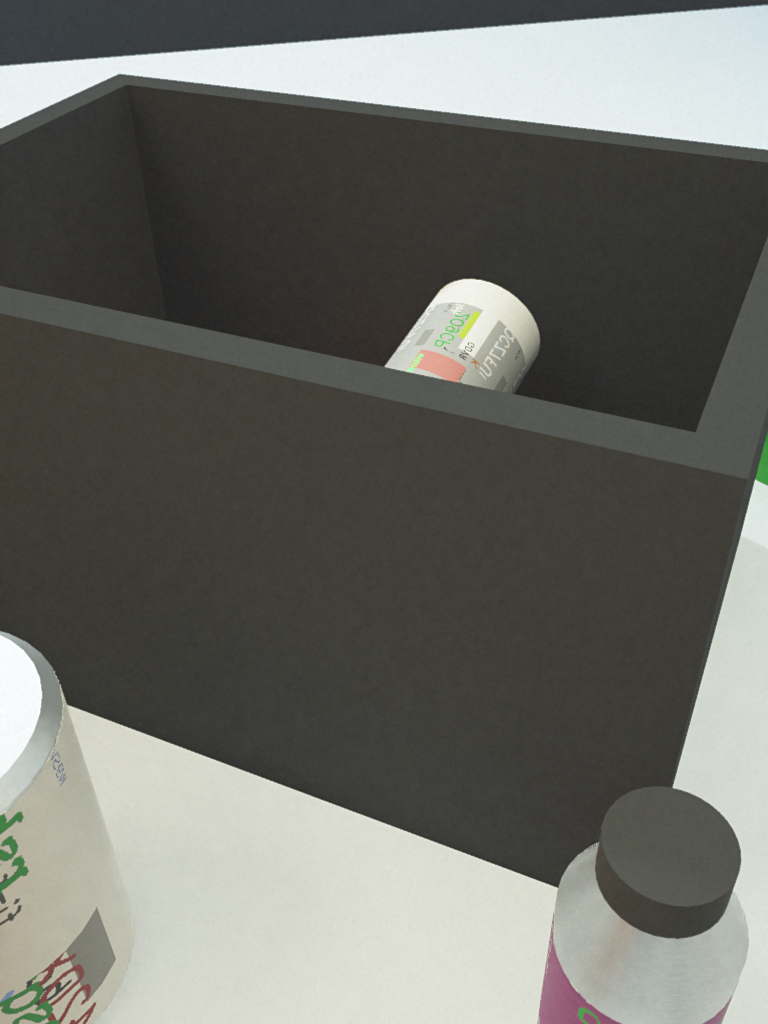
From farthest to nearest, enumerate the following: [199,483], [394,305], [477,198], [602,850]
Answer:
[394,305]
[477,198]
[199,483]
[602,850]

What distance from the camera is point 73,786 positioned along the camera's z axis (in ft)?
0.835

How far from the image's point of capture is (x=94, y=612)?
343 millimetres

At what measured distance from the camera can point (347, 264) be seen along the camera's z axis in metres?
0.444

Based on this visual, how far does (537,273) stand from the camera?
409mm

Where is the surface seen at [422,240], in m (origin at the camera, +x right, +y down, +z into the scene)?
(0.016, -0.112, 0.422)

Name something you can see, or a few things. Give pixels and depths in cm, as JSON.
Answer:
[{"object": "bottle", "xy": [648, 918], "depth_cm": 21.8}]

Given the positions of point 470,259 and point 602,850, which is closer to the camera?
point 602,850

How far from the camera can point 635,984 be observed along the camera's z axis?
226mm

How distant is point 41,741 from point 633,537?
0.145 metres

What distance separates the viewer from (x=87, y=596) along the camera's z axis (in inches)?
13.33

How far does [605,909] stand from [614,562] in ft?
0.256

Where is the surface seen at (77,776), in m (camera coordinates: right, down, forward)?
(-0.078, 0.067, 0.258)

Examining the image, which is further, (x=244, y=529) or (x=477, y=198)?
(x=477, y=198)

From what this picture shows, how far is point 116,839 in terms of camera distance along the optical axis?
1.122 feet

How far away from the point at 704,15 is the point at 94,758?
1.158 meters

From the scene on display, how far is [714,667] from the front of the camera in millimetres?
396

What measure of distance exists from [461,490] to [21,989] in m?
0.169
